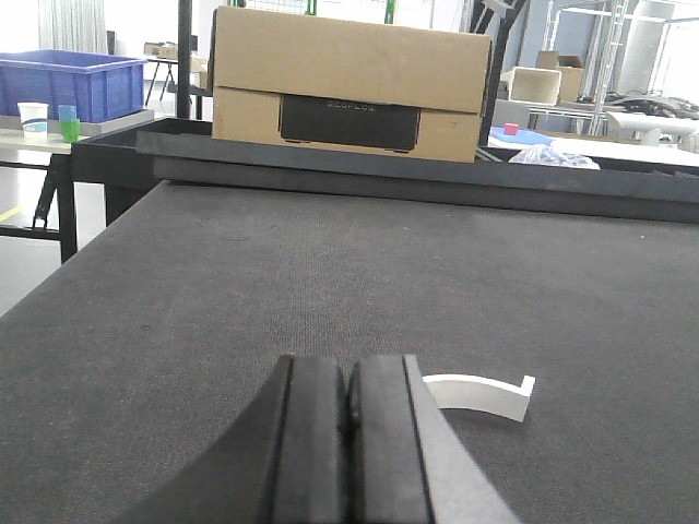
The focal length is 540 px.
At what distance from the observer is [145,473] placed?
0.305 m

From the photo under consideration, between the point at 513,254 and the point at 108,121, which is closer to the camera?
the point at 513,254

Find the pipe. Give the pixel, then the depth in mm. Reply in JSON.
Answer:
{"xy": [482, 390], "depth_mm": 378}

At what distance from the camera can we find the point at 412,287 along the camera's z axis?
589 mm

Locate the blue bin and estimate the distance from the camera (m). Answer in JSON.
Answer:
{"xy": [70, 84], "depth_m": 1.383}

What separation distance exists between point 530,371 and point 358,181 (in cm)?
54.6

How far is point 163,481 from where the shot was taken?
1.014 feet

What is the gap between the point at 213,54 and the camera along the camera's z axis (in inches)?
37.19

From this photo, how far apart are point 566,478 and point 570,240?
54.7 cm

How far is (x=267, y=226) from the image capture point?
746mm

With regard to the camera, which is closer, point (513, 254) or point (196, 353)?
point (196, 353)

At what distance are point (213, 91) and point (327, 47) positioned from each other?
0.222 m

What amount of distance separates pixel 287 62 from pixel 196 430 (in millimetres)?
688

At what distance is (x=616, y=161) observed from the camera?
6.293ft

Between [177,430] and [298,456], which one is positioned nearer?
[298,456]

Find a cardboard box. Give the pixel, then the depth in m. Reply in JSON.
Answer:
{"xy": [350, 94], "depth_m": 0.911}

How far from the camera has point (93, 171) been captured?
1.270m

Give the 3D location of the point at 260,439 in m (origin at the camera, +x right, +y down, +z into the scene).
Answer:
(-0.011, 0.031, 0.083)

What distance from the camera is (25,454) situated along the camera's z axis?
309 mm

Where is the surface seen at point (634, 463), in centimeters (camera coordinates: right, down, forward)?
(19.5, 14.7, 35.1)
